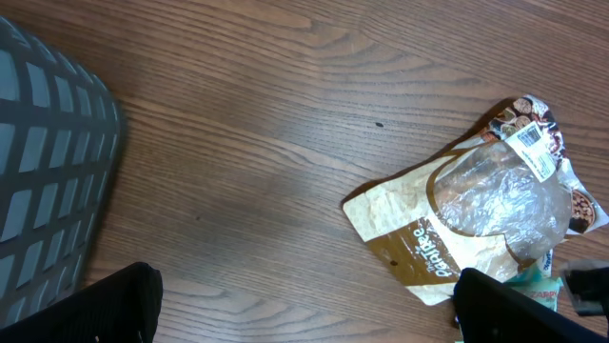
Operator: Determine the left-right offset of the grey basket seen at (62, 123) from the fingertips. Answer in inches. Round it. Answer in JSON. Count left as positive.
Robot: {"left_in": 6}
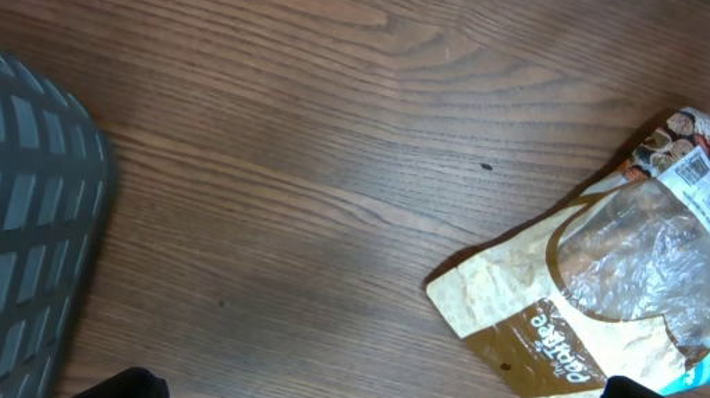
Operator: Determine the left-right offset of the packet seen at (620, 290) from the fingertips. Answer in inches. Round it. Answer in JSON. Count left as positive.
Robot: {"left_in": -6}
